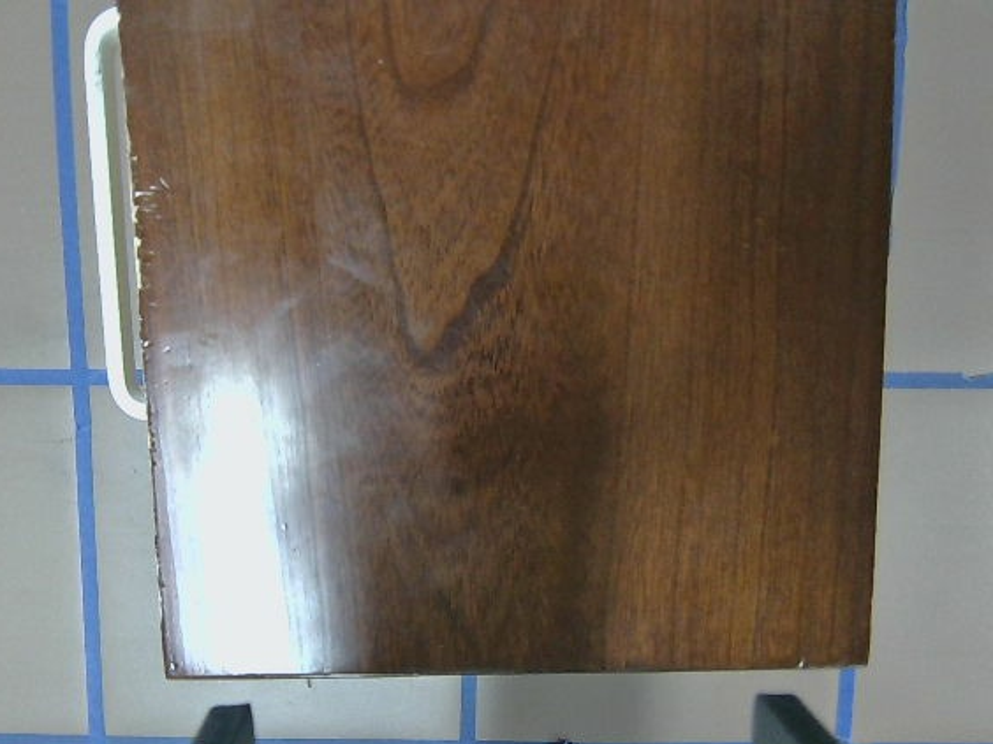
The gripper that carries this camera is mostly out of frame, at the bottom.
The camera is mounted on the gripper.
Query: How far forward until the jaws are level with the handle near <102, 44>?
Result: Estimated 18.3 cm.
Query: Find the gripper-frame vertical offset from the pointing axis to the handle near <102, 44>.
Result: You'd move 18.9 cm up.
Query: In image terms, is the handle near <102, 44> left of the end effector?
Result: Yes.
